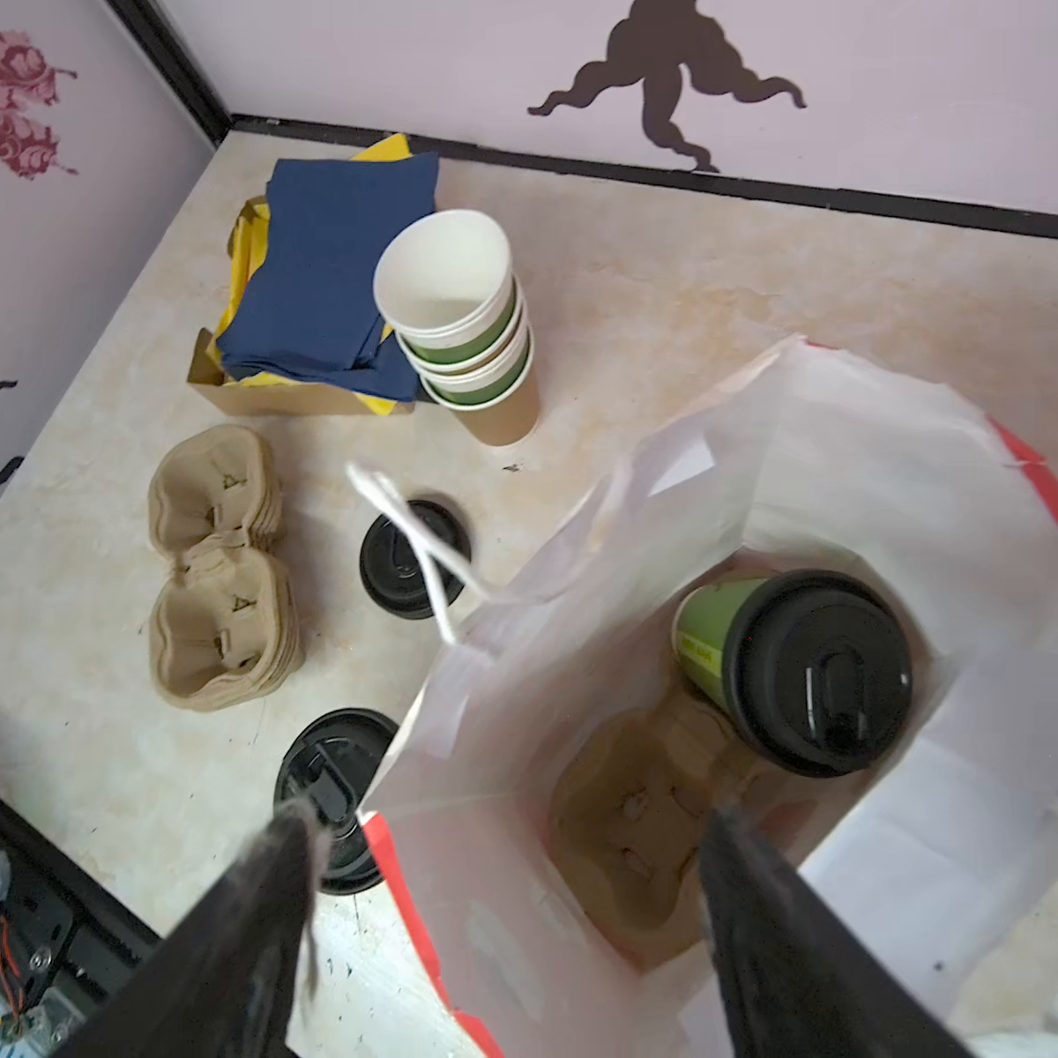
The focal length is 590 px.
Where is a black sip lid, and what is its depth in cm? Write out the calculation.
Position in the image: (817, 644)
Opposite edges: (724, 674), (911, 674)
Size in the image = 911 - 724 = 187 px
True size ≈ 8.1 cm
Distance from the camera = focal length · true size / size in the image = 590 · 8.1 / 187 = 25.6 cm
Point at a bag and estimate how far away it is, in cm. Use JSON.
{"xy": [840, 465], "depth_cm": 24.4}
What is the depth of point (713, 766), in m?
0.337
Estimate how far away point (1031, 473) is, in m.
0.169
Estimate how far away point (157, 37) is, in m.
0.694
